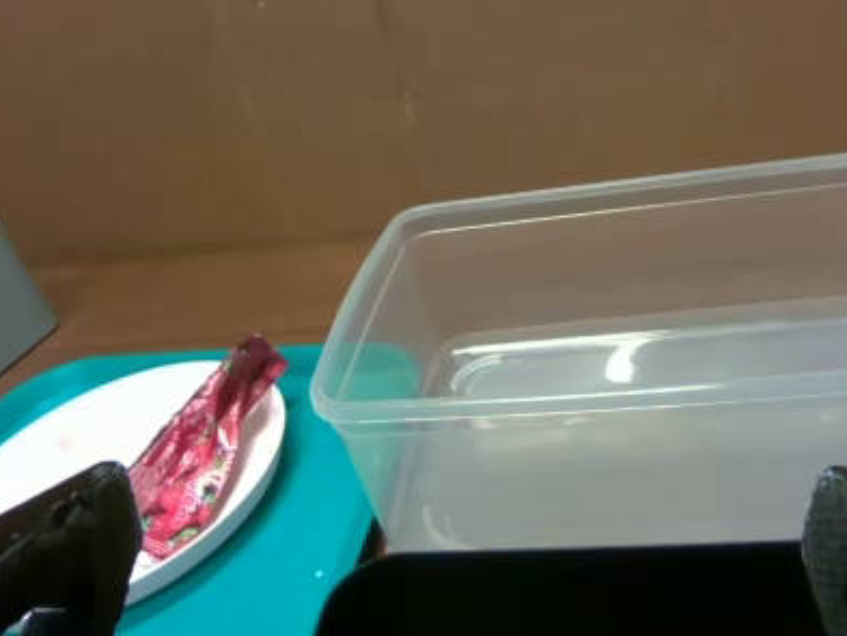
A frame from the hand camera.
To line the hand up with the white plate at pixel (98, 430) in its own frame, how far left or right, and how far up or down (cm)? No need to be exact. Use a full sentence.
To center the white plate at pixel (98, 430) on the tool axis, the gripper moves 23 centimetres left and 21 centimetres down.
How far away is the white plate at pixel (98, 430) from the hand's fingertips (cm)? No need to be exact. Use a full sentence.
Distance from the claw tips to the white plate at pixel (98, 430) is estimated at 42 centimetres.
